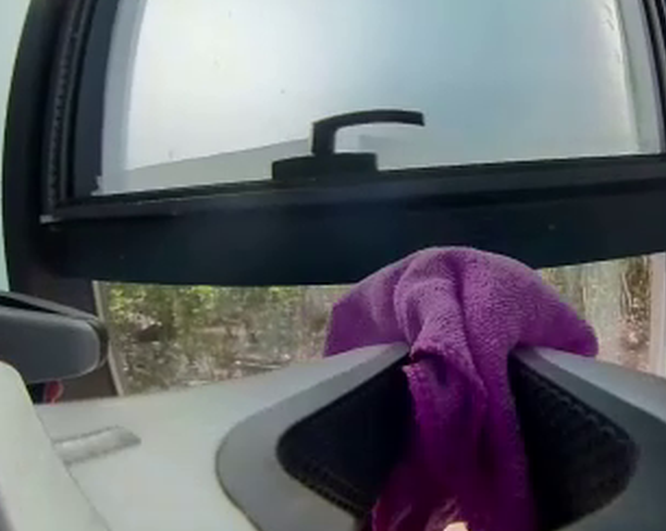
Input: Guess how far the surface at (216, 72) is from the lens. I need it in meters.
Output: approximately 0.404 m
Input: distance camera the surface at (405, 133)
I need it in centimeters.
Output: approximately 33.8 cm
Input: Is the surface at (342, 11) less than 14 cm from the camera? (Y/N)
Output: N
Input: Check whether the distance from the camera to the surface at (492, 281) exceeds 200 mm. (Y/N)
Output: N
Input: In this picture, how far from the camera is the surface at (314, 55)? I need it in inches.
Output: approximately 14.0 in
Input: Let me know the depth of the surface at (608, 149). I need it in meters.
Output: approximately 0.265 m
